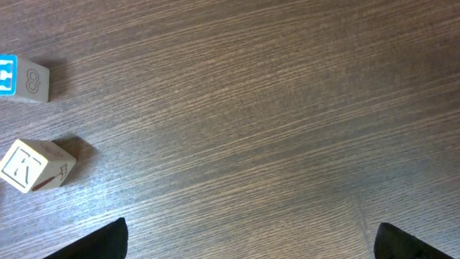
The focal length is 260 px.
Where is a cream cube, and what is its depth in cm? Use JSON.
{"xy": [37, 164], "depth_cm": 18.5}
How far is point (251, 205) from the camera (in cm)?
21.1
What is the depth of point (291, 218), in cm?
20.9
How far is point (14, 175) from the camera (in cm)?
18.5
